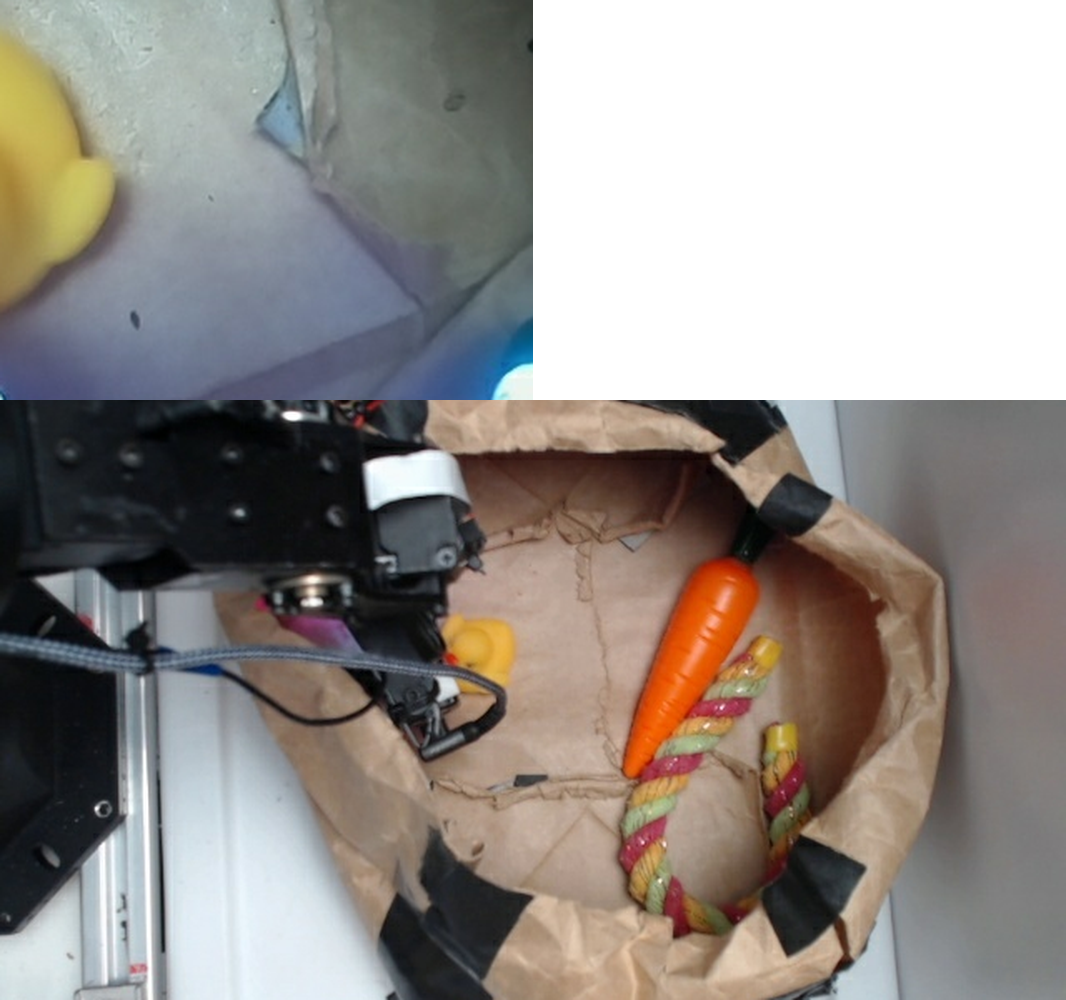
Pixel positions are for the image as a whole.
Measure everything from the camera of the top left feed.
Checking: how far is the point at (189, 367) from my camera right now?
Roughly 3.5 in
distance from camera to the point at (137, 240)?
Roughly 3.4 in
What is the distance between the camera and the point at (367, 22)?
Roughly 3.6 in
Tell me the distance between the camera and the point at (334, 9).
Roughly 3.5 in
